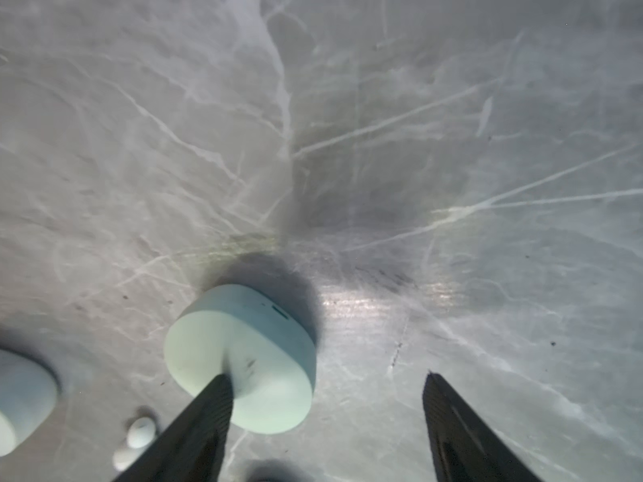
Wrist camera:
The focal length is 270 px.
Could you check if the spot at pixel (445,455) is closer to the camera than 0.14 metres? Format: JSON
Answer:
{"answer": true}
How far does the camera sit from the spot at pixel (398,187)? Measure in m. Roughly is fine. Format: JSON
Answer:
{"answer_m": 0.10}
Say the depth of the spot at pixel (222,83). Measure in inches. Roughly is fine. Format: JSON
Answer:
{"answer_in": 4}
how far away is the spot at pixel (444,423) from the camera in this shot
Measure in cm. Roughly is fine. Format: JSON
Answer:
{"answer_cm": 8}
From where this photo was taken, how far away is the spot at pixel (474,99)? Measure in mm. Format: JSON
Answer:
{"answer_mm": 85}
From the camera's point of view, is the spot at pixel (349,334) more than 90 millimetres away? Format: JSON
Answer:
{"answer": true}
